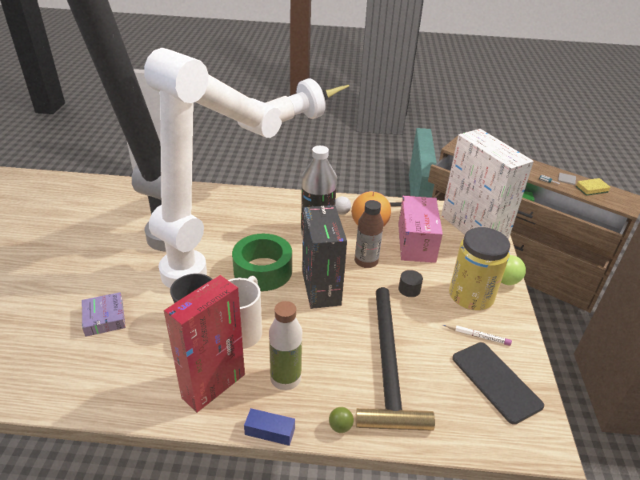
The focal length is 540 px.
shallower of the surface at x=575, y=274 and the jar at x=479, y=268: The jar at x=479, y=268.
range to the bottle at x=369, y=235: 100.3 centimetres.
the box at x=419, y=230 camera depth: 103.3 centimetres.
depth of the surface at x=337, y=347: 89.4 centimetres.
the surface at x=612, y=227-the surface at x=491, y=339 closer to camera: The surface at x=491, y=339.
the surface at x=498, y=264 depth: 90.0 centimetres.
